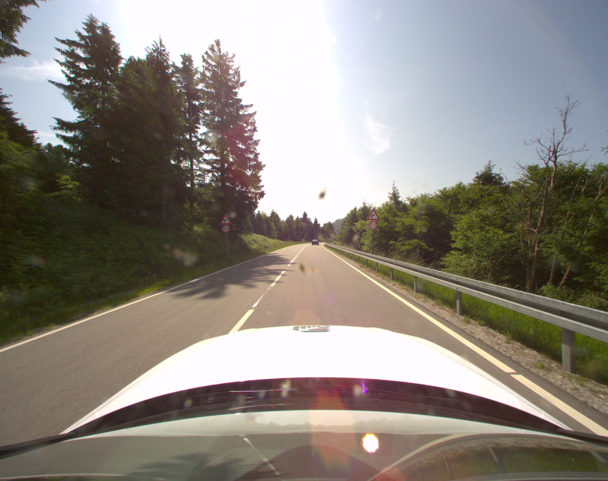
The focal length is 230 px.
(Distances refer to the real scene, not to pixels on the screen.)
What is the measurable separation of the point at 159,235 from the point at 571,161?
2472cm

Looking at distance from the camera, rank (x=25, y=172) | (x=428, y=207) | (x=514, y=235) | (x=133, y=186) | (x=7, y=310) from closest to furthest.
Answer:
(x=7, y=310) → (x=25, y=172) → (x=514, y=235) → (x=133, y=186) → (x=428, y=207)

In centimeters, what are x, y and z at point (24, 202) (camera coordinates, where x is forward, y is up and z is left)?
(982, 156, 1223)

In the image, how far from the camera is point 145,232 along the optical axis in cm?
1376

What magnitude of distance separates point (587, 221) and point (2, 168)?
908 inches

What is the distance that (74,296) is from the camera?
715cm

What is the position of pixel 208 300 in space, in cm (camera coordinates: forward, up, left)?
(597, -159, 261)

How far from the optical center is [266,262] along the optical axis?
15020mm

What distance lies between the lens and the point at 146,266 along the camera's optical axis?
11.2 m

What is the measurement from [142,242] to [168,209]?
16.9ft

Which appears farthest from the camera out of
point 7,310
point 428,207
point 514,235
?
point 428,207

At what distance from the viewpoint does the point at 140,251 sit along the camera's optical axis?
11.4 m

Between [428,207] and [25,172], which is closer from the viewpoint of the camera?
[25,172]

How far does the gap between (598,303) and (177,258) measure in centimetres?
1801

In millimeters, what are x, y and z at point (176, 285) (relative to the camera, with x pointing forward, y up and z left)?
(8635, -1719, 4997)

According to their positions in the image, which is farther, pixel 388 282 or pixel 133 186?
pixel 133 186

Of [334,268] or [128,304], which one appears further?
[334,268]

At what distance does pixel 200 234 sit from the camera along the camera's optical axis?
20317 mm

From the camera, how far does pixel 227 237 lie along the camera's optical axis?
26.2 meters

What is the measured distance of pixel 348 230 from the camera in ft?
153

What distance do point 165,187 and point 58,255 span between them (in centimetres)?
743

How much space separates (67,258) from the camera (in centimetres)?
907

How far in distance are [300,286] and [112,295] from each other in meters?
6.68
